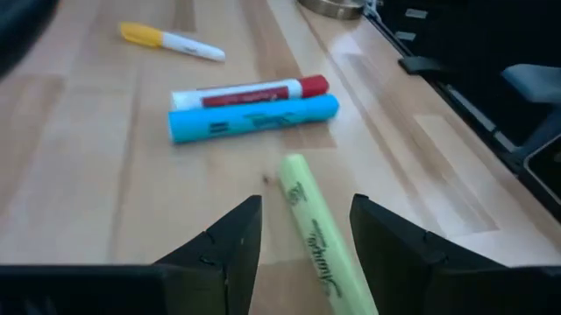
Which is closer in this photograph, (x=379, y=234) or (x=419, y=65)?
(x=379, y=234)

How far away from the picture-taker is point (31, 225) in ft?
0.404

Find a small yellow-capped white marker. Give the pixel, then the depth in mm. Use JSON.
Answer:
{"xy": [172, 38], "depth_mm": 230}

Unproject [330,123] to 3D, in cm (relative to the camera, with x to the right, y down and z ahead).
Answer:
(3.6, -2.7, 21.4)

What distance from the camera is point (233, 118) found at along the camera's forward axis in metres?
0.175

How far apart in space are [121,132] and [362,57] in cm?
24.6

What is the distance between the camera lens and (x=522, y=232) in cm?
17.9

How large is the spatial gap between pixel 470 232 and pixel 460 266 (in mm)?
139

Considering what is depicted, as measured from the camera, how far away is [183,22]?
0.904 ft

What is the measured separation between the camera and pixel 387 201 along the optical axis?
6.84 inches

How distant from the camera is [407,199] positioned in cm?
17.8

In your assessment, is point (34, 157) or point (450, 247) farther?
point (34, 157)

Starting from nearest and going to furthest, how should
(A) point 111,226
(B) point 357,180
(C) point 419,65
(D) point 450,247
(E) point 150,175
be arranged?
(D) point 450,247 → (A) point 111,226 → (E) point 150,175 → (B) point 357,180 → (C) point 419,65

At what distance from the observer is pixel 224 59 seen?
0.801ft

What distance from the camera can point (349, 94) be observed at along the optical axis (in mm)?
248

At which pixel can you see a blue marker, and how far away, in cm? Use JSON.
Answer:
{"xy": [254, 118], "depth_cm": 18.1}

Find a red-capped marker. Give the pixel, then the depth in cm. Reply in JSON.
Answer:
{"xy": [250, 92], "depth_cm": 19.2}

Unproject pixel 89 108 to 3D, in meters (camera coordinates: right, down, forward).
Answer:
(-0.120, -0.033, 0.176)

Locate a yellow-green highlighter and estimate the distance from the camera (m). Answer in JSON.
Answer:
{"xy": [313, 232], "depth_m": 0.133}

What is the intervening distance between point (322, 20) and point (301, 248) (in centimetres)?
30.7

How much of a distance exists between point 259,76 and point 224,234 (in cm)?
18.8
